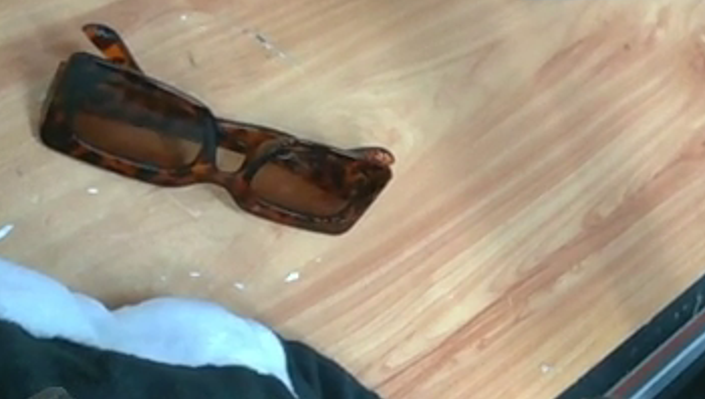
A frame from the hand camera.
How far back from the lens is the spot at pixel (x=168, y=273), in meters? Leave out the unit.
0.360
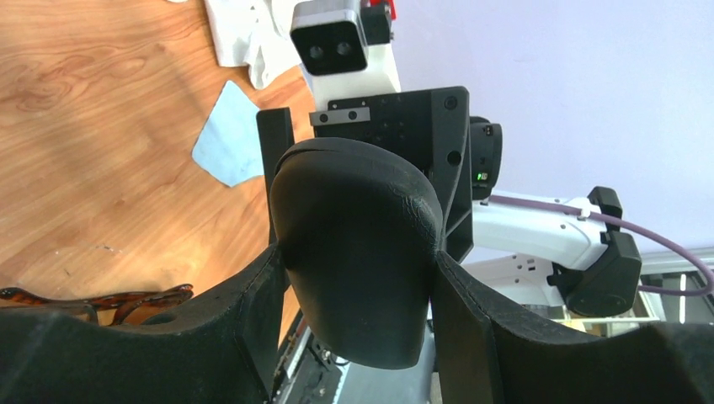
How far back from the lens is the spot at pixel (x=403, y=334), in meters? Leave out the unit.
0.138
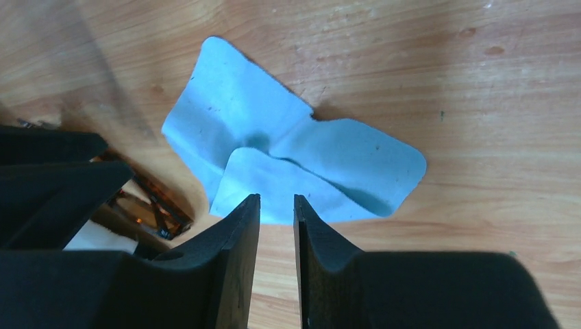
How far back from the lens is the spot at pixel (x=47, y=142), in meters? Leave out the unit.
0.180
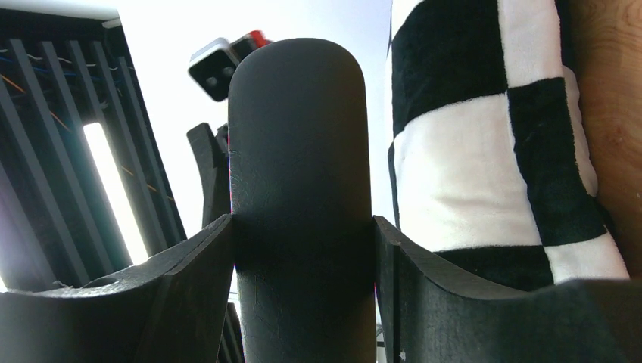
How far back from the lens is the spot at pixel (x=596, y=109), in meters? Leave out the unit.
0.308
